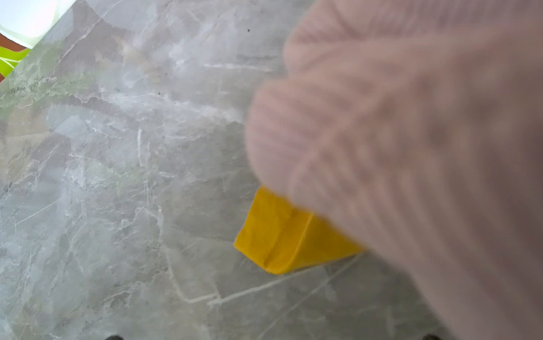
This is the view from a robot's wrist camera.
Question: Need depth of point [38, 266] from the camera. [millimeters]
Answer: Approximately 239 mm.

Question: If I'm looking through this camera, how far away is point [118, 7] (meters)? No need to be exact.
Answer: Approximately 0.26 m.

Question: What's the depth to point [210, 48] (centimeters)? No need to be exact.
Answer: Approximately 20 cm.

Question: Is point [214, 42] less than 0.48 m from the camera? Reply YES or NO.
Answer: YES.

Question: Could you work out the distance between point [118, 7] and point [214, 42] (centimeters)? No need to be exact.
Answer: Approximately 12 cm.

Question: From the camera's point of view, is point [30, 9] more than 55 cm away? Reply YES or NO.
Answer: NO.

